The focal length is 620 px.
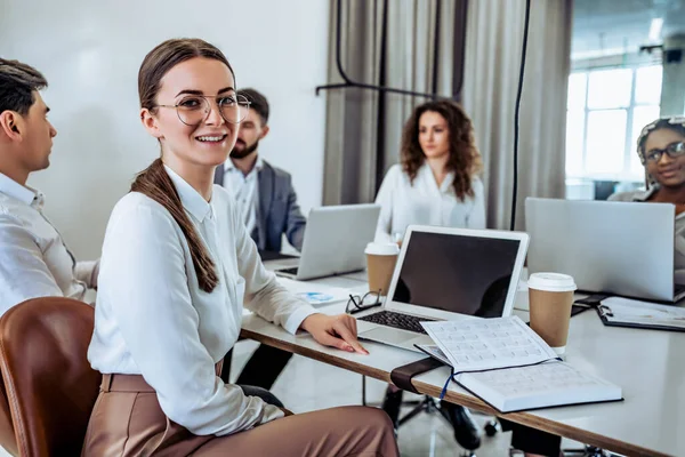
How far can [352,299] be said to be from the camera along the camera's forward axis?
1.58 metres

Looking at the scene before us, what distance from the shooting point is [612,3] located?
273 cm

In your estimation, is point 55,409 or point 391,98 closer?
point 55,409

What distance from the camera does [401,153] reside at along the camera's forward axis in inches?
118

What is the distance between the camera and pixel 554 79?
3221 millimetres

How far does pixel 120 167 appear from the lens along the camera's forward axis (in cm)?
285

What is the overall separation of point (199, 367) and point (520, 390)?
0.52 meters

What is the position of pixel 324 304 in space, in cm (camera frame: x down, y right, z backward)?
(20, -5, -165)

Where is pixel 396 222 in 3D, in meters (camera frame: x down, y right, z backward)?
(-0.03, 0.25, -2.86)

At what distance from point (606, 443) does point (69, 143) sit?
7.98 feet

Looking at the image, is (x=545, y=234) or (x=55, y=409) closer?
(x=55, y=409)

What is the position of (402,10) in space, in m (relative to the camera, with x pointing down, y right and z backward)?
(-1.31, 0.36, -3.75)

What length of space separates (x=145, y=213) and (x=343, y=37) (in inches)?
114

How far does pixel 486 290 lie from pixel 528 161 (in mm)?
2135

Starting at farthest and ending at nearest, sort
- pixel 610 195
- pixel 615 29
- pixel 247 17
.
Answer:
pixel 247 17 → pixel 615 29 → pixel 610 195

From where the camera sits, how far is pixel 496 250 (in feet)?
4.68

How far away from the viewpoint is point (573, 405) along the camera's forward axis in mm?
962

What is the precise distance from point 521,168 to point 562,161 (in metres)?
0.30

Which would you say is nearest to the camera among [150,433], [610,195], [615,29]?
[150,433]

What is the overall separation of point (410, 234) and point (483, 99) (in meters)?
2.37

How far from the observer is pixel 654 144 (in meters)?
1.96

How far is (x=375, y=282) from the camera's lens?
170cm

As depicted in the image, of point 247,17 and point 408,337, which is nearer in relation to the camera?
point 408,337
